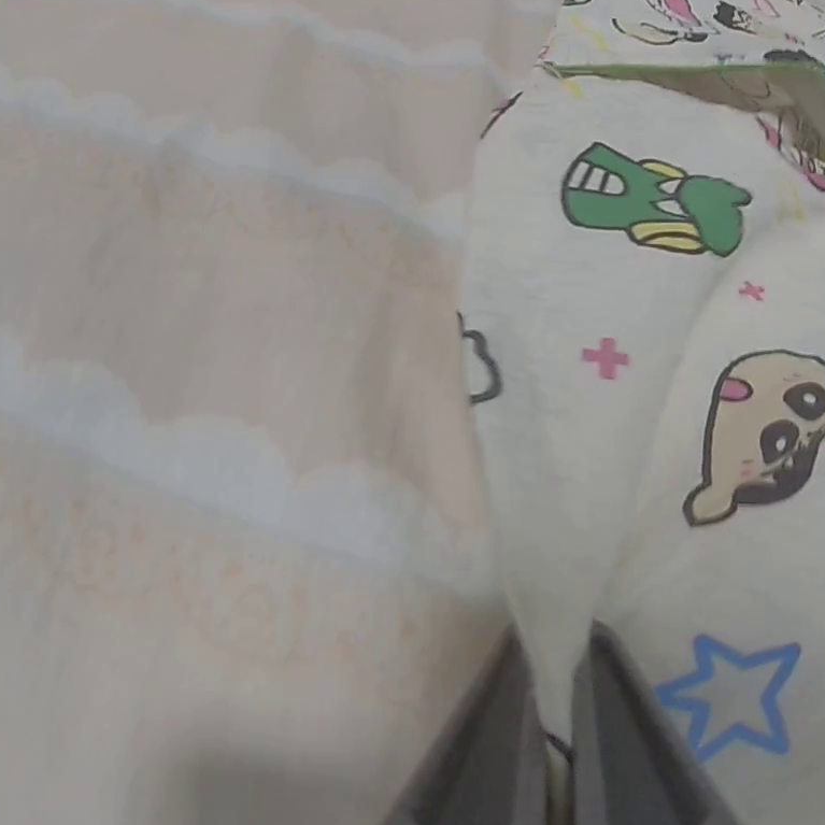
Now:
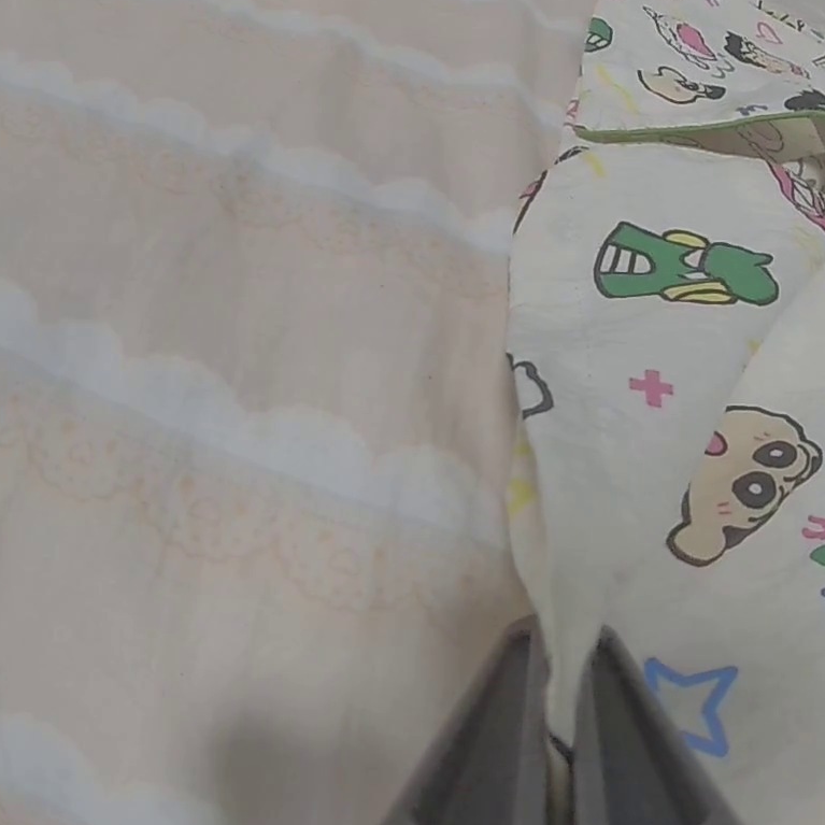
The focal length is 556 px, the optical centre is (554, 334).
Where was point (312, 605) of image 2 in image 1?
[215, 653]
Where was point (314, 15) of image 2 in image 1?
[269, 4]
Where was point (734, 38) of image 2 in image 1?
[726, 7]
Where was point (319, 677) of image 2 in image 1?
[224, 741]
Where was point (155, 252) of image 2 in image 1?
[70, 248]
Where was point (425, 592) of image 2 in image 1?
[351, 640]
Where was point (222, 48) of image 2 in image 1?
[168, 41]
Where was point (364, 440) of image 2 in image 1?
[283, 453]
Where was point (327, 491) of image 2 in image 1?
[236, 515]
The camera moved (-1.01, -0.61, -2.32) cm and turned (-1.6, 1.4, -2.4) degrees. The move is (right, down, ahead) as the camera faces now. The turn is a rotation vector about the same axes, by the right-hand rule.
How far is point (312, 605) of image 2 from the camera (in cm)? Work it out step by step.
Match in image 1: (215, 653)
Lens distortion: too large to triangulate
Depth by eye ≈ 9.3 cm
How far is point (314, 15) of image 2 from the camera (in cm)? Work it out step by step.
Match in image 1: (269, 4)
Lens distortion: too large to triangulate
Depth by eye ≈ 19.6 cm
